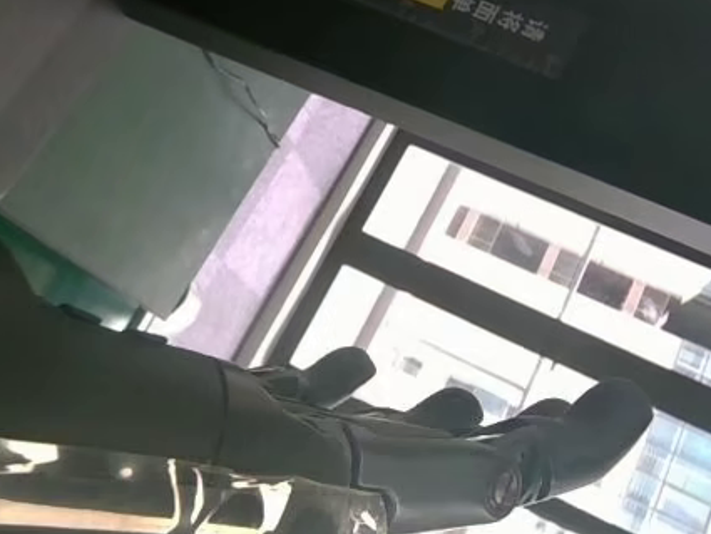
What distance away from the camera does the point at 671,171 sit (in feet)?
1.17

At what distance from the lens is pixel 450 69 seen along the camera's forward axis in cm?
39.8

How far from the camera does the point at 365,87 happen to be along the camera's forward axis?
40.9 cm

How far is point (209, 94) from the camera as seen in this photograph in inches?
26.66

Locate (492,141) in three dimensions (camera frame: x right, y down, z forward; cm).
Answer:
(7.6, -6.9, 38.6)

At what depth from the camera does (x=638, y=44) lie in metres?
0.38

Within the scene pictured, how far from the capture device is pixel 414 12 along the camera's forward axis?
41.2 centimetres

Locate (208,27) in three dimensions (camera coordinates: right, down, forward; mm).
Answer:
(-89, -147, 449)

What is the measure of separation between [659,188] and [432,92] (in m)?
0.14

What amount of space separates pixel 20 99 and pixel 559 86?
0.35 metres

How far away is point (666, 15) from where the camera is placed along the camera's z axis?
0.38 metres

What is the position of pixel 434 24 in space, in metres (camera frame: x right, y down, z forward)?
(0.046, -0.140, 0.407)

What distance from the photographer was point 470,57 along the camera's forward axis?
397 millimetres

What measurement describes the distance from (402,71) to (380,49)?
0.065 feet

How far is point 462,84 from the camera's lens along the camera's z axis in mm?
395
